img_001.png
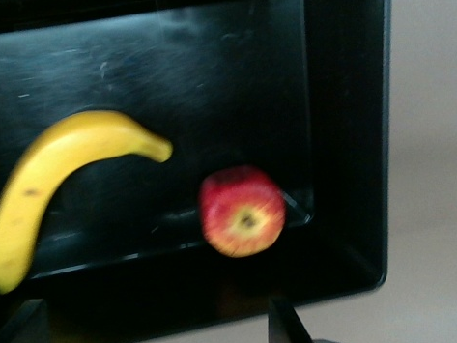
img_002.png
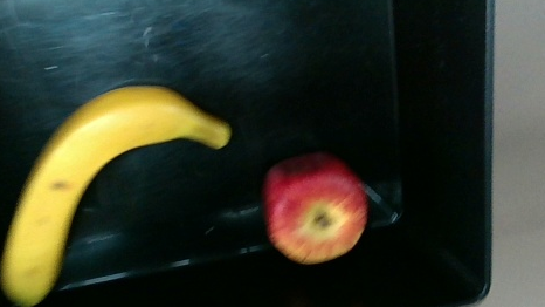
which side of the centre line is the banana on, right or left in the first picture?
Left
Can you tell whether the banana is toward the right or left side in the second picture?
Left
